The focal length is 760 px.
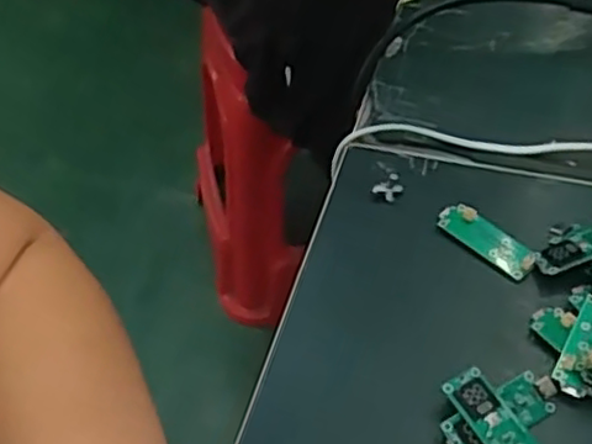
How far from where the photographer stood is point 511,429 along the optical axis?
0.300 meters

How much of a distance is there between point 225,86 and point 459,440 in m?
0.845

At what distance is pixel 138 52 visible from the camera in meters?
1.863

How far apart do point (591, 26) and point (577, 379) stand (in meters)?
0.246

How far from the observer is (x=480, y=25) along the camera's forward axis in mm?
481

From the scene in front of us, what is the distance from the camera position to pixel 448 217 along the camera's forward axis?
1.249ft

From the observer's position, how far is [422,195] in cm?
39.3

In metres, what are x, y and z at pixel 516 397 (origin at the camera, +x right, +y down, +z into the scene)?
(0.089, 0.072, 0.312)

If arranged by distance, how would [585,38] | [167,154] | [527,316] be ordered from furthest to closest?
[167,154], [585,38], [527,316]

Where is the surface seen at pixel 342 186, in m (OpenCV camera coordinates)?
(0.024, -0.019, 0.408)

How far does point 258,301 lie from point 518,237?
2.800ft

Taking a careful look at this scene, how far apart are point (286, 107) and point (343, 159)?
18.42 inches

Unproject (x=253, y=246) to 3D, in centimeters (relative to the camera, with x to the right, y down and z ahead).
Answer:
(-6.5, 3.7, 114.2)

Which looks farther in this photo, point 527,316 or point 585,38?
point 585,38

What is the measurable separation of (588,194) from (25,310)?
0.277m

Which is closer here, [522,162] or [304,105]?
[522,162]

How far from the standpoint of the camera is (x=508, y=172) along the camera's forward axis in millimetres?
408

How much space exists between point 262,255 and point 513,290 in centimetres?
79.9

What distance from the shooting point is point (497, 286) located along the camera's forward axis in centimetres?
35.6

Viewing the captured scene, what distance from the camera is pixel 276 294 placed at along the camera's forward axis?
1178 millimetres

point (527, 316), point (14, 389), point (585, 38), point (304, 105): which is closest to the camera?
point (14, 389)

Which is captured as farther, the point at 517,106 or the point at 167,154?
the point at 167,154

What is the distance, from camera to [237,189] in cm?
112.2
